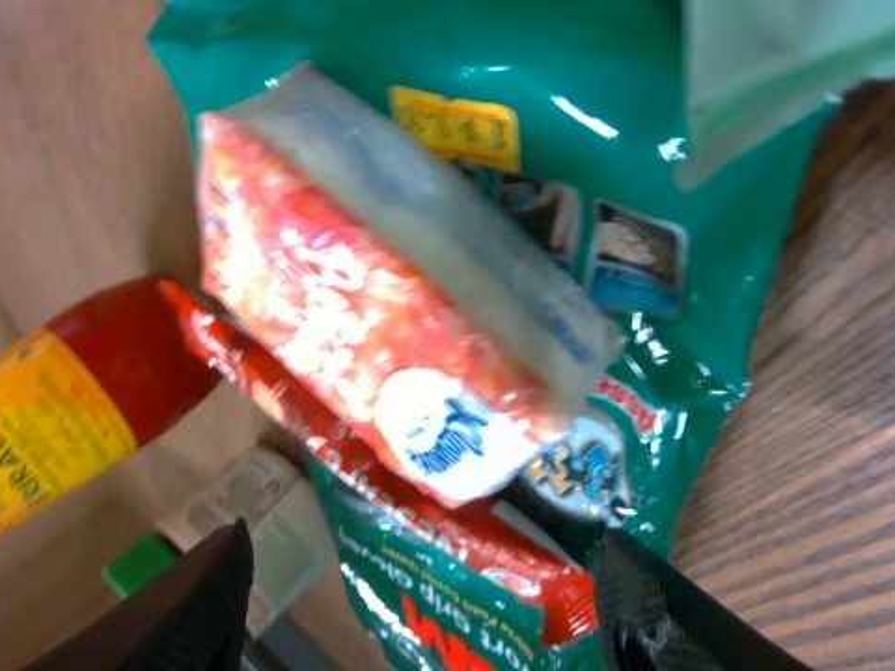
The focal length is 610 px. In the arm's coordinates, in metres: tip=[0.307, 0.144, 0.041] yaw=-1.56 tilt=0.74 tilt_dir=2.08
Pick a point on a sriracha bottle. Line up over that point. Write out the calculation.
Sriracha bottle: at (99, 381)
Where the gripper would land: (482, 485)
Offset right in the picture ≈ -0.152 m
Offset up in the picture ≈ -0.068 m (measured in the arm's xy plane; from this camera angle, the point appears above the landing spot)
Picture right, in the arm's axes = (cos(yaw), sin(yaw)) = (cos(-1.56), sin(-1.56)) = (0.011, -1.000)
Picture up, in the arm's axes = (-sin(yaw), cos(yaw)) = (1.000, 0.011)
Move = offset right × picture right + offset up × picture up = -0.152 × (0.011, -1.000) + (-0.068) × (1.000, 0.011) = (-0.070, 0.151) m
Target = tip + move = (0.307, 0.144) + (-0.070, 0.151) = (0.237, 0.295) m
Distance to move = √((-0.070)² + 0.151²) = 0.166 m
Lined up before the move (within 0.02 m)? 0.166 ≥ 0.02, so no
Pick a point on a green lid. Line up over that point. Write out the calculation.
Green lid: at (127, 569)
Where the gripper would land: (482, 485)
Offset right in the picture ≈ -0.129 m
Offset up in the picture ≈ -0.138 m
Picture right, in the arm's axes = (cos(yaw), sin(yaw)) = (cos(-1.56), sin(-1.56)) = (0.011, -1.000)
Picture up, in the arm's axes = (-sin(yaw), cos(yaw)) = (1.000, 0.011)
Move = offset right × picture right + offset up × picture up = -0.129 × (0.011, -1.000) + (-0.138) × (1.000, 0.011) = (-0.139, 0.127) m
Target = tip + move = (0.307, 0.144) + (-0.139, 0.127) = (0.168, 0.271) m
Distance to move = √((-0.139)² + 0.127²) = 0.188 m
Lined up before the move (within 0.02 m)? 0.188 ≥ 0.02, so no
